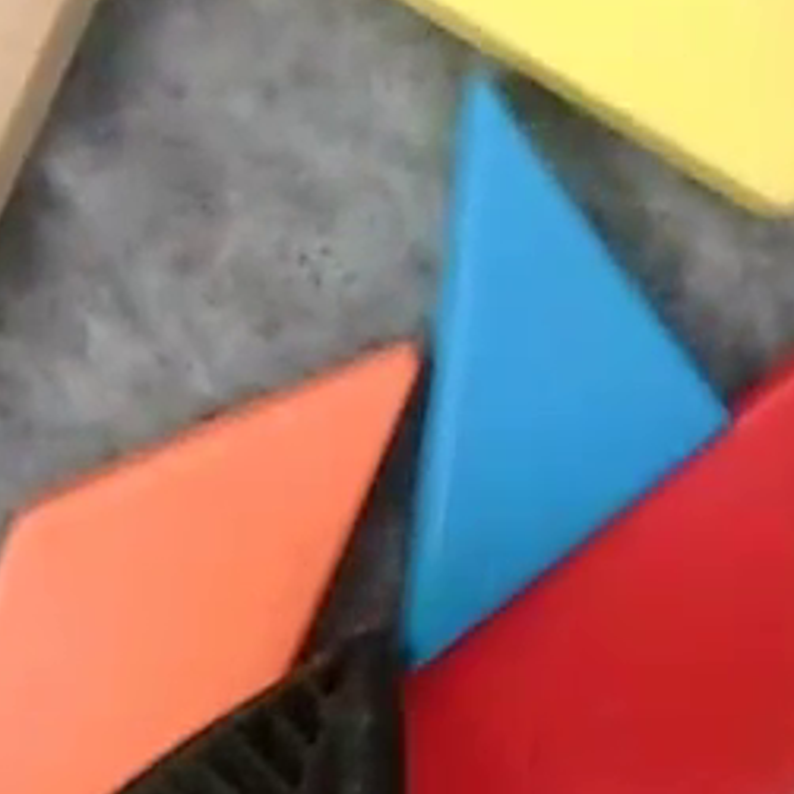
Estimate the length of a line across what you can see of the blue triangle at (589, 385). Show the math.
Actual size ≈ 2.4 cm
Edge pixels: (433, 367), (716, 401)
Size in pixels = √((716 - 433)² + (401 - 367)²) = 285 px
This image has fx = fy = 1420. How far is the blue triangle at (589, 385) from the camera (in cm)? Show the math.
Depth = focal length × actual size / size in pixels = 1420 × 2.4 / 285 = 12.0 cm
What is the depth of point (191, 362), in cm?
12.1
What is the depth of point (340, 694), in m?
0.11
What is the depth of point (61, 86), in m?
0.12
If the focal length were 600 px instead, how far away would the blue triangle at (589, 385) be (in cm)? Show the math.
Depth = focal length × actual size / size in pixels = 600 × 2.4 / 285 = 5.1 cm
